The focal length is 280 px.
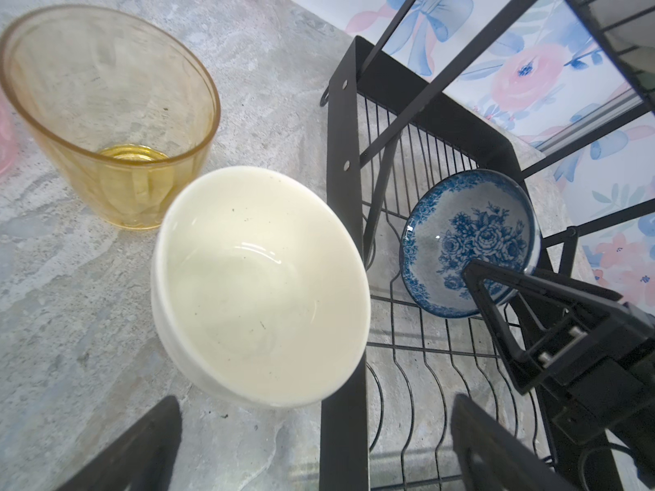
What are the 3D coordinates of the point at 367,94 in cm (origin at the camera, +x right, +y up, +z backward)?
(4.7, 16.9, -33.6)

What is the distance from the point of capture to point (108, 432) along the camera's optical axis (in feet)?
0.472

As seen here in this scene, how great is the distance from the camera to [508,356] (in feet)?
0.566

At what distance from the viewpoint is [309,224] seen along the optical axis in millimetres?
182

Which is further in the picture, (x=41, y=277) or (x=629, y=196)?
(x=629, y=196)

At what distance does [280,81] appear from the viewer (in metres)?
0.312

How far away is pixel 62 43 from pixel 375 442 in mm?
301

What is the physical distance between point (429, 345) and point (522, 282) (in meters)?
0.134

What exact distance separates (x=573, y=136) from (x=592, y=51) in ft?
0.649

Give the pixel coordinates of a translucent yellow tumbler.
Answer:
[108, 119]

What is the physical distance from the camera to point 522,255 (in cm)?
21.1

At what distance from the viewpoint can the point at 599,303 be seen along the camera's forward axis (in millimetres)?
143

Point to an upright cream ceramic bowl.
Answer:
[261, 289]

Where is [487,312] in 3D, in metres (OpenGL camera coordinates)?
(0.107, -0.042, -0.188)

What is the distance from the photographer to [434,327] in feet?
0.984

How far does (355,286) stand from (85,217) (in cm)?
18.0

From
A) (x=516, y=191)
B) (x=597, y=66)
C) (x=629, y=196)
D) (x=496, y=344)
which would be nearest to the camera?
(x=496, y=344)

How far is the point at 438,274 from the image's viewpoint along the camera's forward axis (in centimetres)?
26.4
